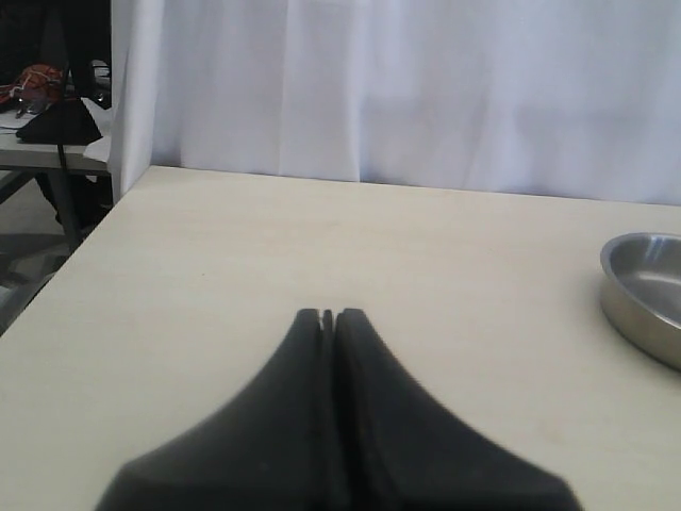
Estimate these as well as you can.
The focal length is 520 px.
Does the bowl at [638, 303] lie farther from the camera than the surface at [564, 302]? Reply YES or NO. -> NO.
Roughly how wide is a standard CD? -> About 12 centimetres
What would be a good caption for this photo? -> A robot gripper points out over a mostly empty pale tabletop with a white curtain behind it.
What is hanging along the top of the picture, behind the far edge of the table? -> It is a white fabric curtain.
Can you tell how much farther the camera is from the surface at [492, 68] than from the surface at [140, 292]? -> The gap is 0.15 m.
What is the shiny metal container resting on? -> It is resting on the pale tabletop.
